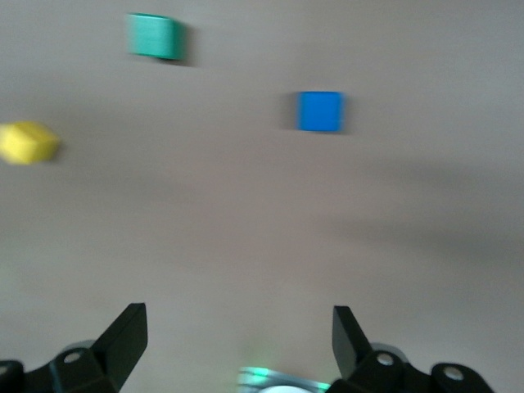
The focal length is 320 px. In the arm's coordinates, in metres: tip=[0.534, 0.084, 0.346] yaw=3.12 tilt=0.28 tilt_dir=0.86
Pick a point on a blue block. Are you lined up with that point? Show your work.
Blue block: pixel (321, 108)
Going straight down, the gripper lands at: (295, 162)
Offset right in the image ≈ 0.035 m
Offset up in the image ≈ 0.084 m
Image right, in the arm's axes = (cos(yaw), sin(yaw)) = (cos(3.12), sin(3.12)) = (-1.000, 0.022)
Image up, in the arm's axes = (-sin(yaw), cos(yaw)) = (-0.022, -1.000)
Move = offset right * image right + offset up * image up = 0.035 * (-1.000, 0.022) + 0.084 * (-0.022, -1.000) = (-0.037, -0.083) m
New position = tip + move = (0.534, 0.084) + (-0.037, -0.083) = (0.497, 0.001) m
Length of the move = sqrt((-0.037)^2 + (-0.083)^2) = 0.091 m
Lined up (within 0.02 m)? 0.091 >= 0.02, so no
